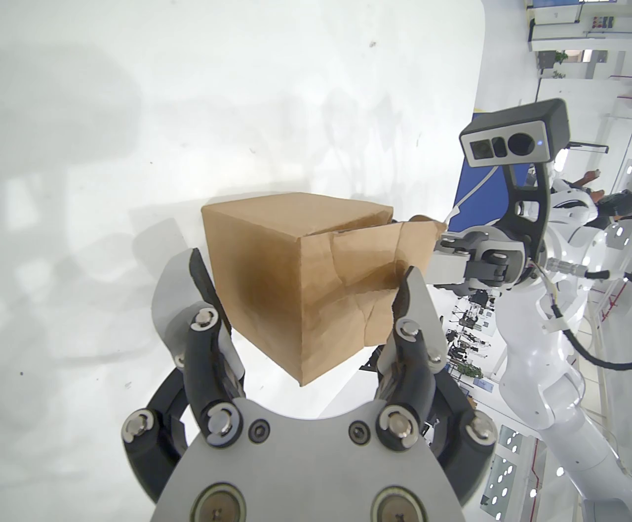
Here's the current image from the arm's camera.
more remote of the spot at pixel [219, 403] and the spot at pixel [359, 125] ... spot at pixel [359, 125]
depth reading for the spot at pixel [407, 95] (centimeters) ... 26.5
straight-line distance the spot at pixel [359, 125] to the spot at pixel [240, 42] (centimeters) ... 13.0
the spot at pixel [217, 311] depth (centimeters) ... 9.2
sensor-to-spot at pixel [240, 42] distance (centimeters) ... 12.0
